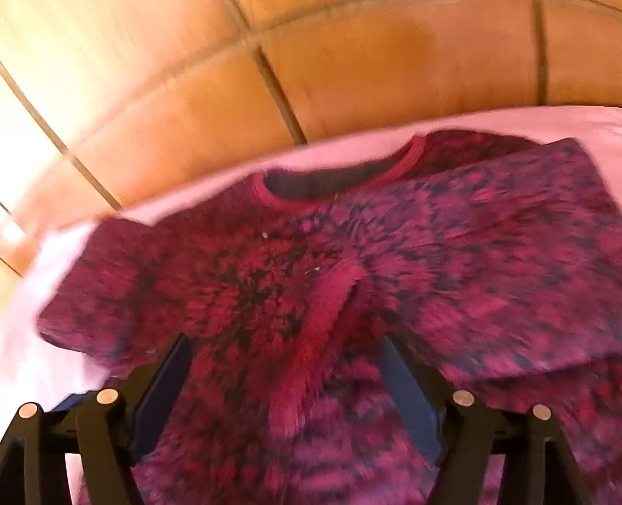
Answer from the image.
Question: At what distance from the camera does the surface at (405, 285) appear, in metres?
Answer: approximately 0.156 m

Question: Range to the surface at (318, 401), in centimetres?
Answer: approximately 14.9 cm

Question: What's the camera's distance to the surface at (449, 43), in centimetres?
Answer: approximately 26.5 cm

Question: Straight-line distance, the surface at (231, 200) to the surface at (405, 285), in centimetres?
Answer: approximately 20.3 cm

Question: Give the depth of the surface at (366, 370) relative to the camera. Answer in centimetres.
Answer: approximately 14.9 cm

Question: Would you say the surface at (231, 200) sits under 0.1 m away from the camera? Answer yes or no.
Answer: no

